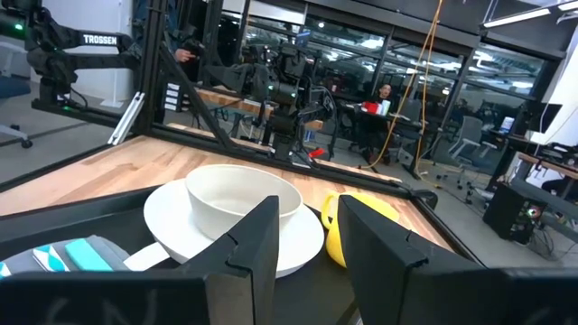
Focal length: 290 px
I'm trying to figure out if the point at 563,227 or the point at 181,239 is closer to the camera. Which?
[A] the point at 563,227
[B] the point at 181,239
[B]
depth of the point at 411,148
[A] 33 ft
[B] 50 ft
[C] 22 ft
[D] 15 ft
[D]
Tell me whether the point at 20,154 is closer to the camera than the point at 331,229.
[A] Yes
[B] No
[B]
From where the camera stands, is the point at 551,40 or the point at 127,41 closer?
[A] the point at 127,41
[B] the point at 551,40
[A]
If you measured straight from the point at 411,148 to the point at 331,229 with a ruler, what would you get?
[A] 46 ft
[B] 26 ft
[C] 15 ft
[C]
